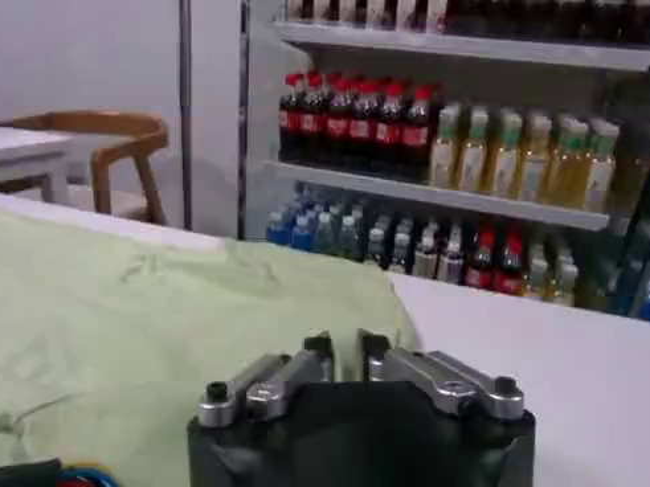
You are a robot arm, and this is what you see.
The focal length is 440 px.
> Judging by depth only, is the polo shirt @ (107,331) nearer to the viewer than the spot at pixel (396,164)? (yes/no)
yes
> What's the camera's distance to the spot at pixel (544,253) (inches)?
47.4 in
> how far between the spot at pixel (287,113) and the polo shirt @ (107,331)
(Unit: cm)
97.5 cm
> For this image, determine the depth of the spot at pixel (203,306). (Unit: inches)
14.3 in
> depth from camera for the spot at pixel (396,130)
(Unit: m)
1.124 m
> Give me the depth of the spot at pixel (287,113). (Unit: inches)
47.2 in
